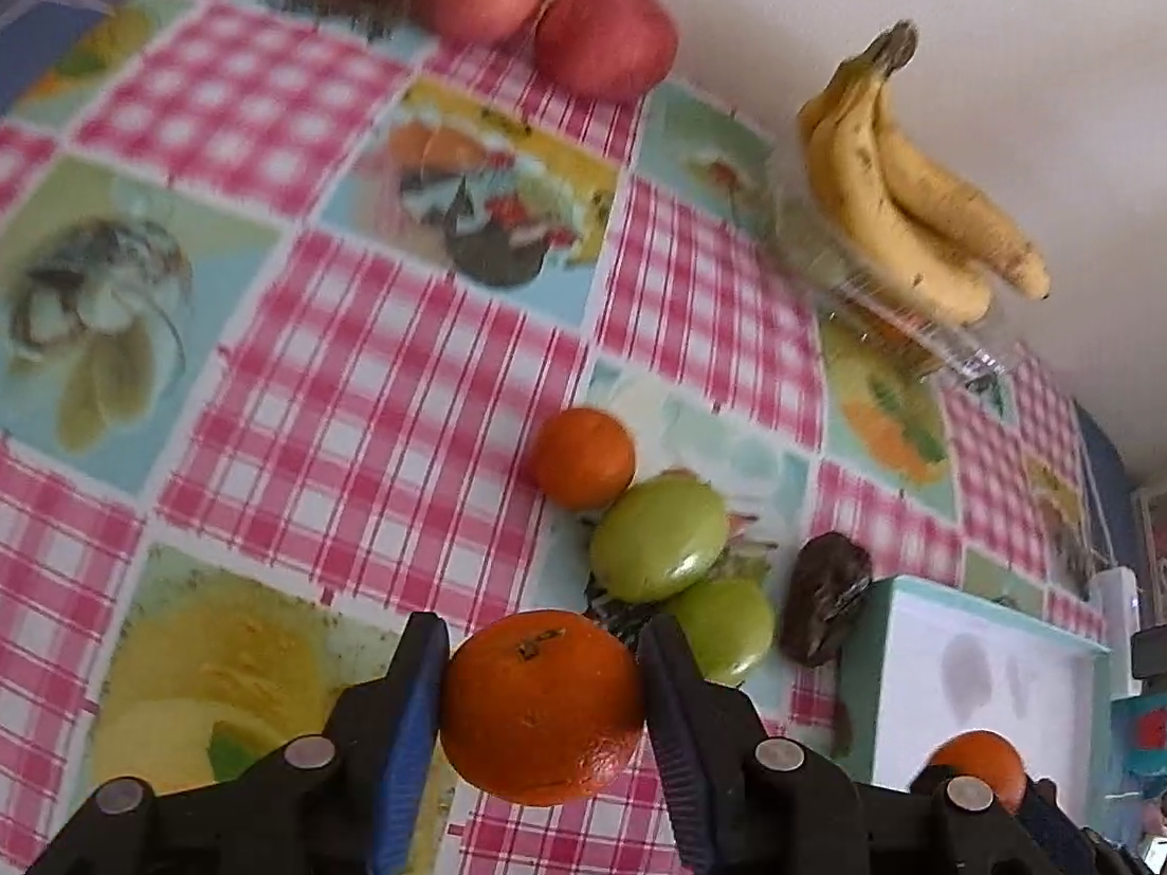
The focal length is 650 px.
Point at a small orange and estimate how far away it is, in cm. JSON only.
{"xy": [586, 452], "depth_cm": 21.1}
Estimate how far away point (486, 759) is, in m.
0.097
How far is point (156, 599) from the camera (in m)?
0.167
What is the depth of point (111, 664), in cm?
15.5
